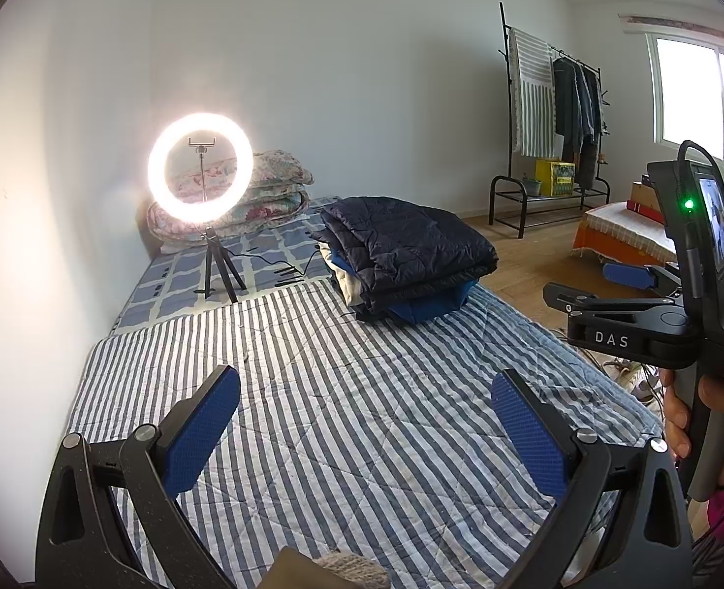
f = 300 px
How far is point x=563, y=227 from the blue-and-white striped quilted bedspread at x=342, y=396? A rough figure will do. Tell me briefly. Around 2.2 m, point to point.
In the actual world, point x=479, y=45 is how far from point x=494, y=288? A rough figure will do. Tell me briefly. About 1.8 m, straight-line.
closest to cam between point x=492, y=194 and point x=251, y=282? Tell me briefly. Point x=251, y=282, I think.
